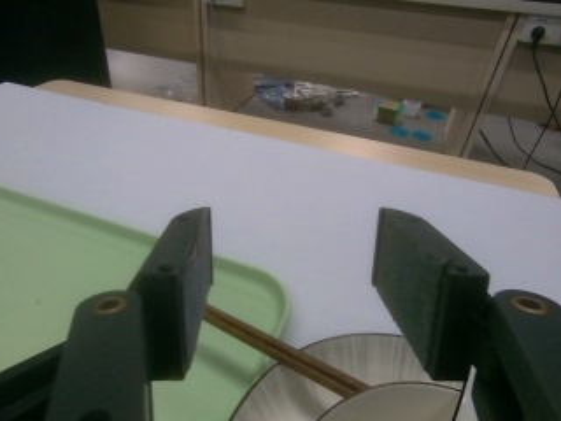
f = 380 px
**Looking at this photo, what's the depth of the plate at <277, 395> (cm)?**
I'd say 20 cm.

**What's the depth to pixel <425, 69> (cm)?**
Looks like 143 cm.

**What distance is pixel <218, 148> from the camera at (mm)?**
453 mm or so.

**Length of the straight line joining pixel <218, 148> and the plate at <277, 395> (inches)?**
12 in or so.

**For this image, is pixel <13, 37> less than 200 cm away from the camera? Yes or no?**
Yes

